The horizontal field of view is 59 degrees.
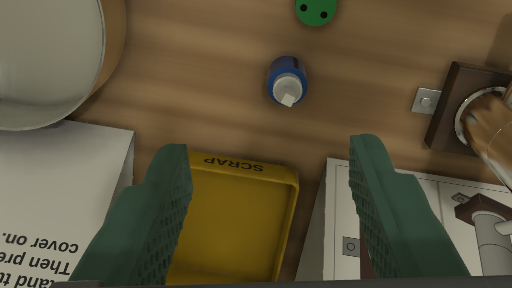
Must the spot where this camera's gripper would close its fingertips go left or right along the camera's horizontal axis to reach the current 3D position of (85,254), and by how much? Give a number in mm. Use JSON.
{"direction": "left", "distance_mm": 45}

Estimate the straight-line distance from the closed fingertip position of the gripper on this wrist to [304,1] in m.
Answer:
0.246

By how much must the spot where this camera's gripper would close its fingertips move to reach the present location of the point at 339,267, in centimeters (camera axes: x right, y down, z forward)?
(6.5, 9.6, 21.3)

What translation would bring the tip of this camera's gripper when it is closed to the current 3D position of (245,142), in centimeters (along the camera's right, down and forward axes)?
(-1.5, -0.8, 27.6)

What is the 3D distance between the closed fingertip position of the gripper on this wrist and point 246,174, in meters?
0.257

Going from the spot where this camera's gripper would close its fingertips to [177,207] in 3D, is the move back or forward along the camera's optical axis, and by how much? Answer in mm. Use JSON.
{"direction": "back", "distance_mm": 22}

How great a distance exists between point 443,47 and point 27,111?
38.0 centimetres

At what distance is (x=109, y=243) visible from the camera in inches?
4.31

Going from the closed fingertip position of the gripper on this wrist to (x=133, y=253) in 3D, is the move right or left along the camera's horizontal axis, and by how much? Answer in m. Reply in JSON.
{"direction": "left", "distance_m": 0.034}

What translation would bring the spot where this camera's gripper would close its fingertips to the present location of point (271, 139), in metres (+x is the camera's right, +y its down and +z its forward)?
(0.010, -0.011, 0.274)

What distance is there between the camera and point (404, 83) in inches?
16.04

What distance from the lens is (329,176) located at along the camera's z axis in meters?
0.425

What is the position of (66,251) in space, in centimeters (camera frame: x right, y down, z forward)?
(-15.3, 8.7, 36.3)

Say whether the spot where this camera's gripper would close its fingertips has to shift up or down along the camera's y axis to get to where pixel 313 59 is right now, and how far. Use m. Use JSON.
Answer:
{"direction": "up", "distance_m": 0.082}

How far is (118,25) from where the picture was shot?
0.372 meters

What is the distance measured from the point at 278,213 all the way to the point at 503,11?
276 millimetres

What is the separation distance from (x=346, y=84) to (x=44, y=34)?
0.897ft

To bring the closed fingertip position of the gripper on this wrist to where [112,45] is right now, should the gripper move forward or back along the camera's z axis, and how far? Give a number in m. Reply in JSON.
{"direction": "forward", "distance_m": 0.202}

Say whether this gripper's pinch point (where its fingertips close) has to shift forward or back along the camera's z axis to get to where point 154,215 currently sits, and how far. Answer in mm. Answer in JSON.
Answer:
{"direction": "back", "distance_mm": 43}

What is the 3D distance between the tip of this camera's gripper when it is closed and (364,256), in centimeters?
25.4
